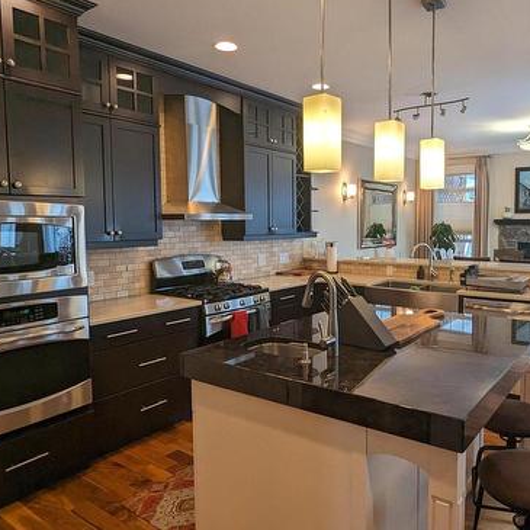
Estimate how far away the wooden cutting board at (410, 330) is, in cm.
221.1
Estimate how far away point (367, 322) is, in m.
1.854
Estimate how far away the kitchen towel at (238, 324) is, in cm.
353.9
